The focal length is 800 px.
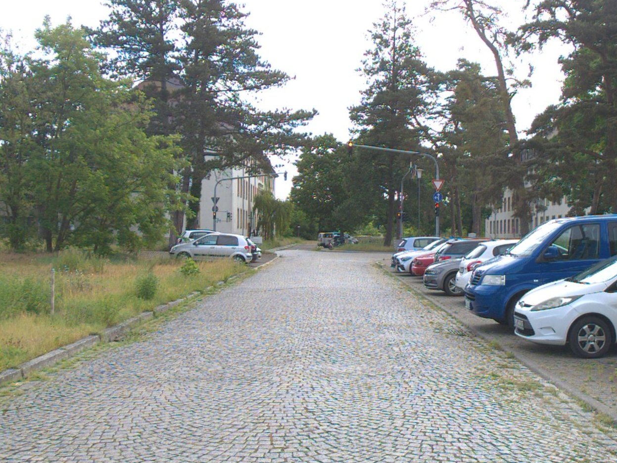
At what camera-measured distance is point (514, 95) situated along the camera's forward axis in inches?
2142

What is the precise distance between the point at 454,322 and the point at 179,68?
41.5m

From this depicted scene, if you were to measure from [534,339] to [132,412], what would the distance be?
6332mm

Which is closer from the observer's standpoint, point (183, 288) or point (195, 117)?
point (183, 288)

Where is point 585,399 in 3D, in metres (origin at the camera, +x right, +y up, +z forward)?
(2.84, -1.65, 8.08)

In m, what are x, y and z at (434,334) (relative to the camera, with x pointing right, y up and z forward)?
(2.09, -1.63, 13.18)

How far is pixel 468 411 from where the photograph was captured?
711 centimetres

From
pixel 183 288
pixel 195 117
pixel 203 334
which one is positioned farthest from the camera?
pixel 195 117

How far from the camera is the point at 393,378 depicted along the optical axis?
29.3 feet

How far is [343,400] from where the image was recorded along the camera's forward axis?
7472mm

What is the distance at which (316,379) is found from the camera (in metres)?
8.69

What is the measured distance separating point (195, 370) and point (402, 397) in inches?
106

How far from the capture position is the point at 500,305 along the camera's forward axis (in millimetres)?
13334

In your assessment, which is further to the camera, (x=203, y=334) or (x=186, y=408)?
(x=203, y=334)

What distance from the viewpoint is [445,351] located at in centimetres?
1127

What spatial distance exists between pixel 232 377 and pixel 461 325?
7334mm

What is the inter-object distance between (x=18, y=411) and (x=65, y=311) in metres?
6.18

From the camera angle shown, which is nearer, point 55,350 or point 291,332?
point 55,350

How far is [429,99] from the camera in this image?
75.8m

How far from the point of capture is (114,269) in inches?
1196

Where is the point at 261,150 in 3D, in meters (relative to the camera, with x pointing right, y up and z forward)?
(-3.18, 5.21, 54.37)

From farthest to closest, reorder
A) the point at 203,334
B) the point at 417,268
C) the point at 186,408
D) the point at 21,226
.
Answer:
the point at 21,226 → the point at 417,268 → the point at 203,334 → the point at 186,408

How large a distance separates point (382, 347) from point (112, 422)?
17.2 feet
